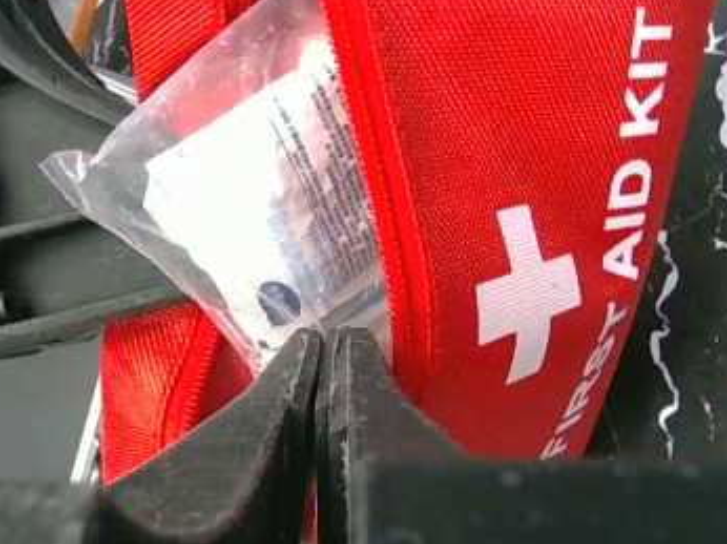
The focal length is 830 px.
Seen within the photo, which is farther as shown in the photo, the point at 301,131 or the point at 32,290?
the point at 32,290

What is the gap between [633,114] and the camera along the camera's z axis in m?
0.157

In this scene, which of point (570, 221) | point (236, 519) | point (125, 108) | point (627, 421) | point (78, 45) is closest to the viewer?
point (236, 519)

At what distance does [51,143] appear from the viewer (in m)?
0.181

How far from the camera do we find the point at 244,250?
0.149 metres

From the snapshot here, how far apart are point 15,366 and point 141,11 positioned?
0.323m

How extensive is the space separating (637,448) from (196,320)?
0.163m

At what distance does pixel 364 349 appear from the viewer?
0.128 m

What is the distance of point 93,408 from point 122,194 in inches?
13.10

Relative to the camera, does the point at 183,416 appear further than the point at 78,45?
No

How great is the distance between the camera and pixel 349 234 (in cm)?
15.1

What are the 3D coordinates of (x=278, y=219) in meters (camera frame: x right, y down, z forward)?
(-0.015, -0.009, 0.148)

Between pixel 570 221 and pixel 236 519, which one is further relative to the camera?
pixel 570 221

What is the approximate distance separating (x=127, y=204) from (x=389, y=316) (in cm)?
5.3

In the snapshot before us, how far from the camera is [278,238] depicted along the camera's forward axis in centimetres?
14.9

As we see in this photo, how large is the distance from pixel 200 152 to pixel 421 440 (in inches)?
2.95

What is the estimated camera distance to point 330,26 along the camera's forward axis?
127 mm

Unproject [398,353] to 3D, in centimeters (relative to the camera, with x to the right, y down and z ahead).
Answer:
(0.6, 1.4, 14.7)

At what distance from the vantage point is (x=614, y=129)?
0.512ft

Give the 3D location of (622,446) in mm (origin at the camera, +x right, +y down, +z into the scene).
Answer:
(85, 57, 271)

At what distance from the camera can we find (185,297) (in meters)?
0.165

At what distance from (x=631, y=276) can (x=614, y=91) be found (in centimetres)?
4.2

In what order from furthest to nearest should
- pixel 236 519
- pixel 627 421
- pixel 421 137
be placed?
pixel 627 421
pixel 421 137
pixel 236 519
